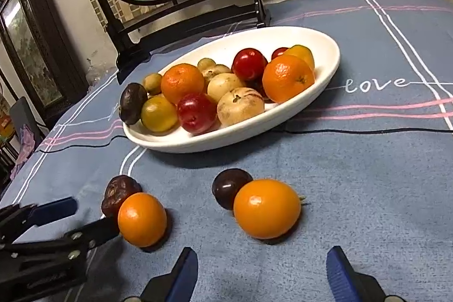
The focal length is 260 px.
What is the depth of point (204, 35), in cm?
52.4
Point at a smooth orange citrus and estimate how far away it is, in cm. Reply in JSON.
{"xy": [287, 75], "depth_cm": 20.2}
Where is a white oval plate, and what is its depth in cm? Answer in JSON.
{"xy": [270, 39], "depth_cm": 33.0}
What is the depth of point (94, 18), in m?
1.05
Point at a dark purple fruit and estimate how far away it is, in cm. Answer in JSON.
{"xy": [227, 183], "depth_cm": 16.9}
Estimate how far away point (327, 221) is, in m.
0.15
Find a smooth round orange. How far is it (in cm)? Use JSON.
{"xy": [265, 204], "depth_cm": 14.2}
